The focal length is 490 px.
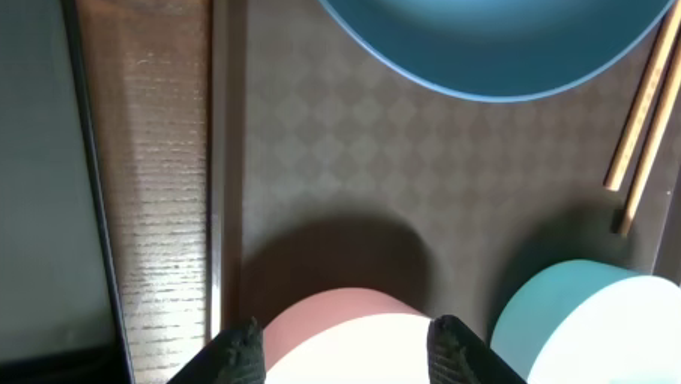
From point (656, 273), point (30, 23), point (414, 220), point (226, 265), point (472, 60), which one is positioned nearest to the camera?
point (30, 23)

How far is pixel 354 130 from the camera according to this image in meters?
0.223

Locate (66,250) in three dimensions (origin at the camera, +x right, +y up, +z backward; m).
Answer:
(-0.111, -0.024, -0.199)

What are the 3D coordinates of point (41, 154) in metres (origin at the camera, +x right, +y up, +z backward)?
(-0.114, 0.014, -0.185)

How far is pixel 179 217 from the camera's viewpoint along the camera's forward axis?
21.1 cm

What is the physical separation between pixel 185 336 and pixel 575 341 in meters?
0.224

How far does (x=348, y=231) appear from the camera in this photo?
238 mm

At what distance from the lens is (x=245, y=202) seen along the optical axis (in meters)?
0.217

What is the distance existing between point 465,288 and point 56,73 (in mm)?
221

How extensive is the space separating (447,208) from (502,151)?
0.042 m

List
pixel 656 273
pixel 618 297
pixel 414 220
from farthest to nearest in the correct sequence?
pixel 656 273 > pixel 618 297 > pixel 414 220

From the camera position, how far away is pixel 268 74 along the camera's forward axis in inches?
7.99

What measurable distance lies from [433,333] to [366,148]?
14.6cm

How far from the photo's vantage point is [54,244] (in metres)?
0.197

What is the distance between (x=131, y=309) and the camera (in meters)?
0.217

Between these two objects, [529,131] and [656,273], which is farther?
[656,273]

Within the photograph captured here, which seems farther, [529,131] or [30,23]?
[529,131]

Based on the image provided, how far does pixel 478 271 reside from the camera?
10.75 inches

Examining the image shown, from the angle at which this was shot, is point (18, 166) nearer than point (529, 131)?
Yes

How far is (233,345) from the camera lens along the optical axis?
0.082 meters

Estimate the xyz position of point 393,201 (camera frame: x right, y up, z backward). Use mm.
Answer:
(26, -4, -242)

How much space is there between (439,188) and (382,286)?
58mm

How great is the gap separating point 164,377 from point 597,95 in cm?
26.6
